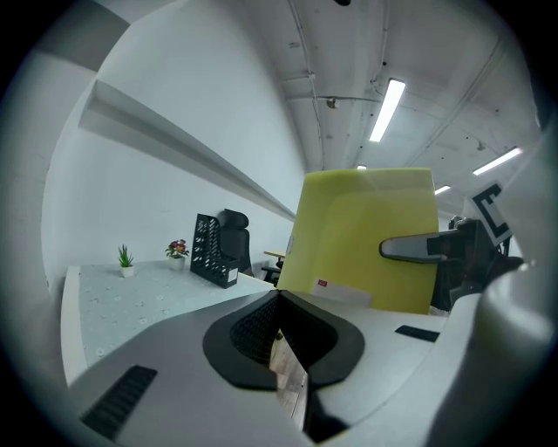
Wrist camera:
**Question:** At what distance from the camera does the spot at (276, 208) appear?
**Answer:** 2391 millimeters

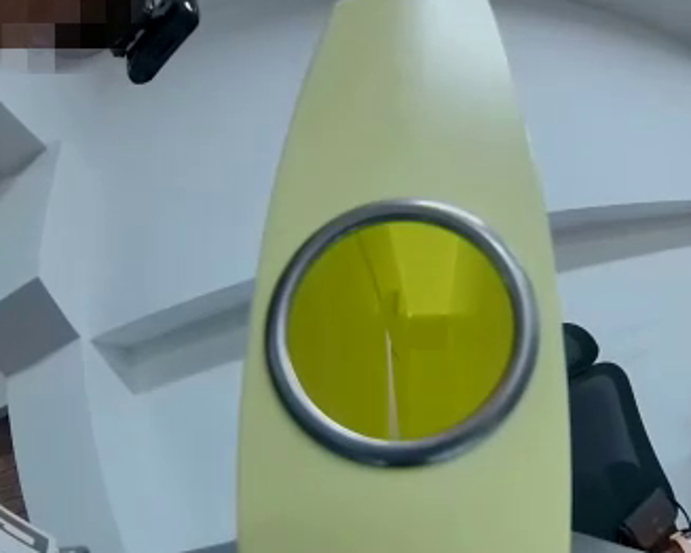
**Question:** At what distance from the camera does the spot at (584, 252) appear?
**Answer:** 975 millimeters

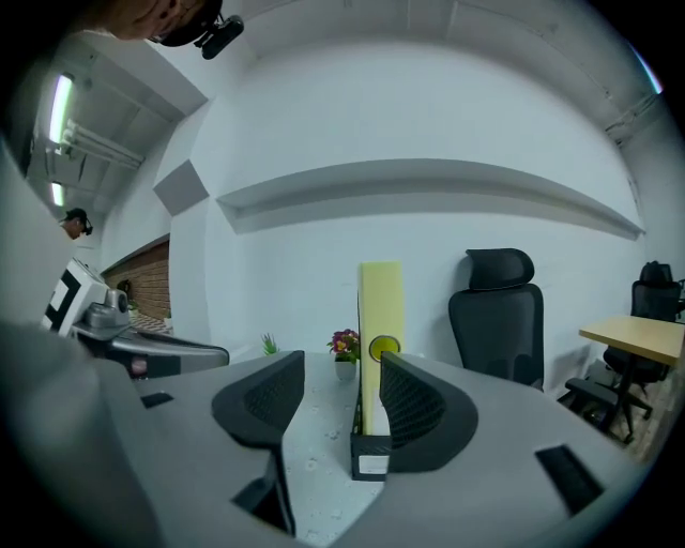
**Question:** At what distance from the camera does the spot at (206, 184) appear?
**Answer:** 567 millimeters

